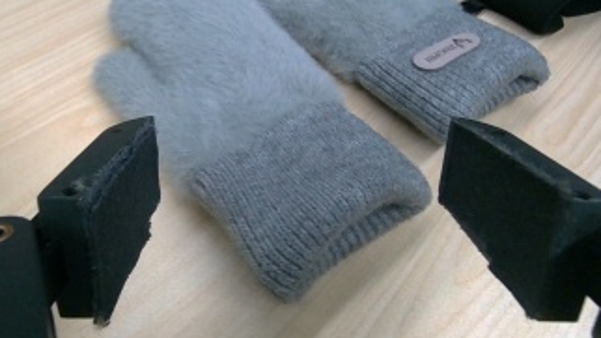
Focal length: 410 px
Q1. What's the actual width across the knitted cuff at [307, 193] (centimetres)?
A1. about 8 cm

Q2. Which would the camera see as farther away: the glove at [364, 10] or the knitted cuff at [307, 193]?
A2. the glove

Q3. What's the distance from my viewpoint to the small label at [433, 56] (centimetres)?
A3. about 20 cm

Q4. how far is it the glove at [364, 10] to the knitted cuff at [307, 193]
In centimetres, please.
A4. about 13 cm

